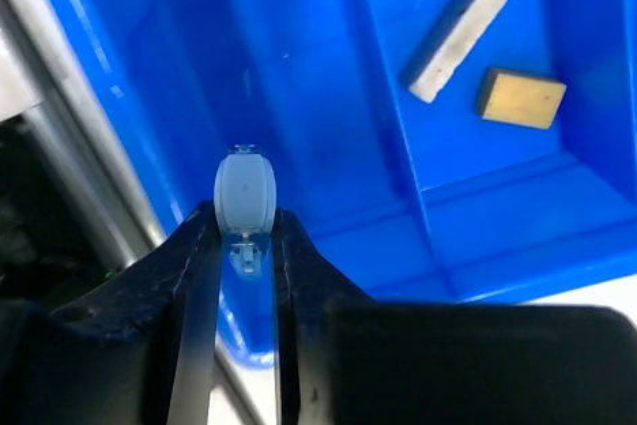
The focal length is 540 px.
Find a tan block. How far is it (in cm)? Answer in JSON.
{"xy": [515, 98], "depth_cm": 23.7}
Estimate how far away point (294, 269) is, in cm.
9.7
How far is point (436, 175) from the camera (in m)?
0.265
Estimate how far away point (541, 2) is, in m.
0.230
